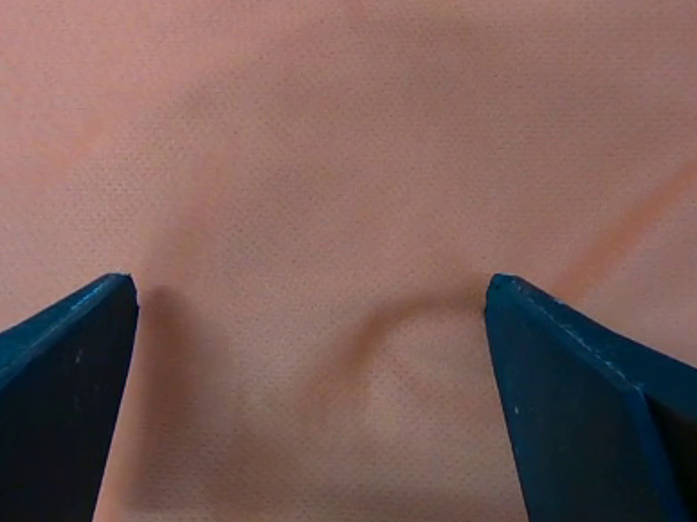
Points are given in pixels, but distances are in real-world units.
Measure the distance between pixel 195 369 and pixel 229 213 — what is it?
36 mm

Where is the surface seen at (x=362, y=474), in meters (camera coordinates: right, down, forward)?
(0.003, 0.045, 0.157)

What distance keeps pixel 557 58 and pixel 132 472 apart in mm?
131

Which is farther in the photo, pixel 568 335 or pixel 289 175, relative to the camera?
pixel 289 175

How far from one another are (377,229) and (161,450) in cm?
6.9

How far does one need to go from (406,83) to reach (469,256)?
4.0cm

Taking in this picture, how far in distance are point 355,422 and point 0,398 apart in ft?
0.278

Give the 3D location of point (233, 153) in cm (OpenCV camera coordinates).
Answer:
(-2.6, -2.4, 15.9)

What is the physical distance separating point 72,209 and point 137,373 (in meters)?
0.041

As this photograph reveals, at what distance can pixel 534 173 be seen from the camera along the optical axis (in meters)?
0.154

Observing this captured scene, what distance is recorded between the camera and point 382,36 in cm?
15.6

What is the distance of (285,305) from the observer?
6.21 inches

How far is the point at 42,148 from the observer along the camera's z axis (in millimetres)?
162

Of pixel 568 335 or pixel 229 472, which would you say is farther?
pixel 229 472

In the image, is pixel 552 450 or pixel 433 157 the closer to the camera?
pixel 552 450

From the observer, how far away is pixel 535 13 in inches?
6.03

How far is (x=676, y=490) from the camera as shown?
74 mm

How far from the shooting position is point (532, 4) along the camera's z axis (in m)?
0.153

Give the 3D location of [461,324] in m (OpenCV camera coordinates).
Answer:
(0.024, 0.013, 0.155)

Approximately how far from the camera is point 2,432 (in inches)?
3.46

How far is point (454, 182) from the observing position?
0.508ft
